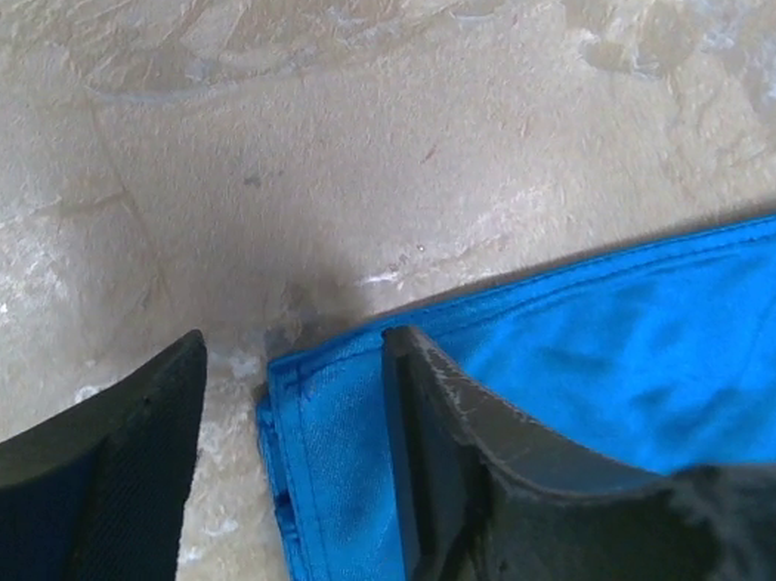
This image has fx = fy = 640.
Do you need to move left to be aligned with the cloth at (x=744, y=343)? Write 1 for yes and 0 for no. 0
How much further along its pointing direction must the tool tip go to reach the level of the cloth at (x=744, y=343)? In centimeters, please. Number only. 2.3
